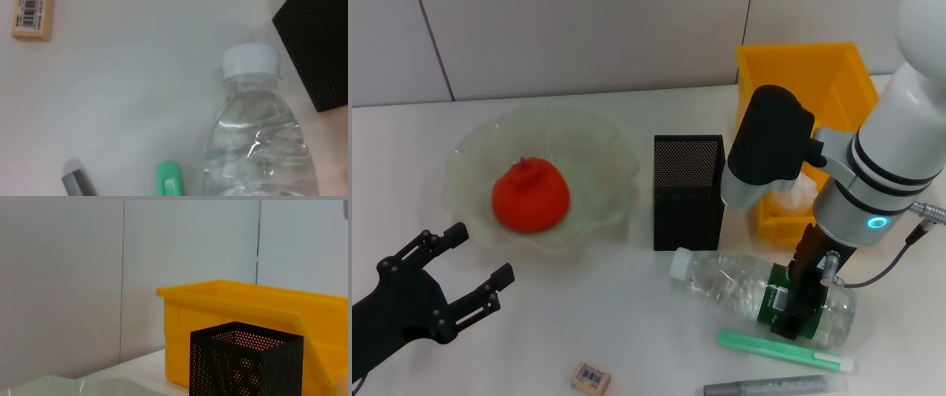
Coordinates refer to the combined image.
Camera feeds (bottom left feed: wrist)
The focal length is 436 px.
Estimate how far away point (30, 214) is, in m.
0.529
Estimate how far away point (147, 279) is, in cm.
69.3
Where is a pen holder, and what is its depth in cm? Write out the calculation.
Location: (245, 365)
Edges: (189, 368), (302, 368)
Span in pixels = 302 − 189 = 113 px
True span ≈ 9.7 cm
Distance = focal length × true span / span in pixels = 436 × 9.7 / 113 = 37.4 cm
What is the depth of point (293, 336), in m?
0.391
